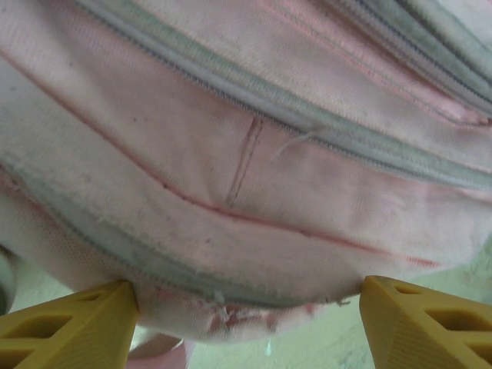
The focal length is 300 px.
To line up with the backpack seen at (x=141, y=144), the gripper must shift left.
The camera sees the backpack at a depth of 3.6 in.
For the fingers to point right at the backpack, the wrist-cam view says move up.
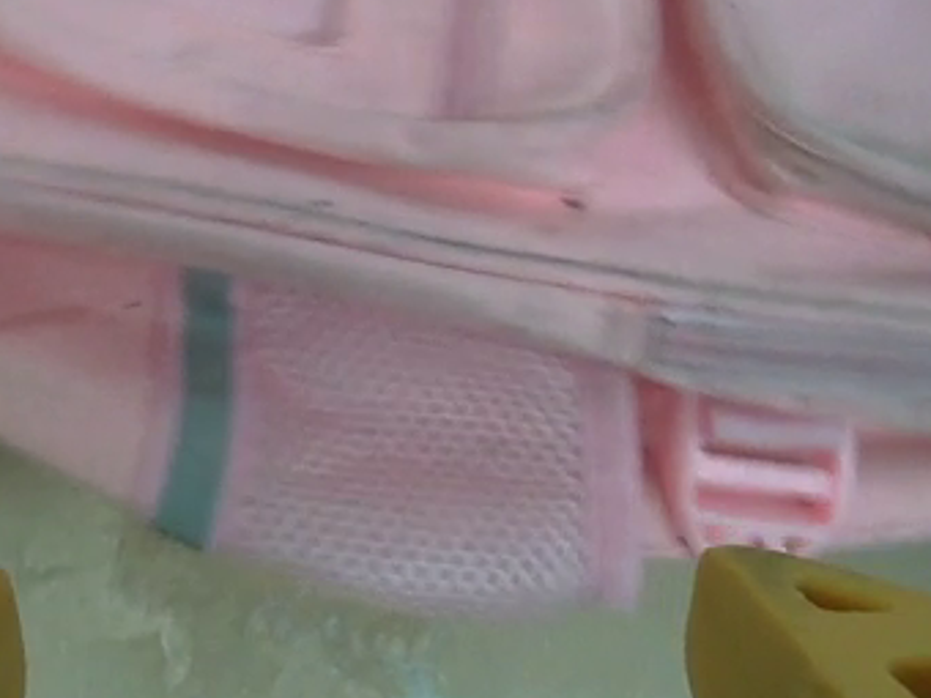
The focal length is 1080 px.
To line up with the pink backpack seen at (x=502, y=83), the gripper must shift right.
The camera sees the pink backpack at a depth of 7.5 in.
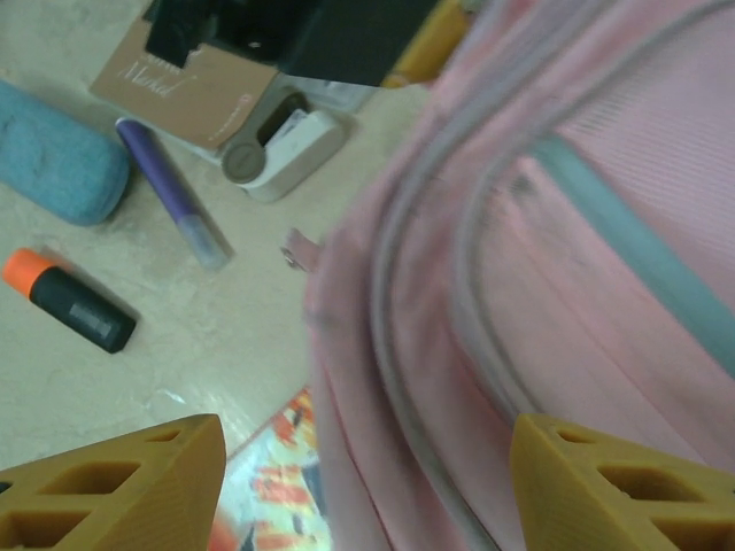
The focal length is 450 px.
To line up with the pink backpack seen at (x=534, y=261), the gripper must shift right.
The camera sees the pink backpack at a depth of 5.1 in.
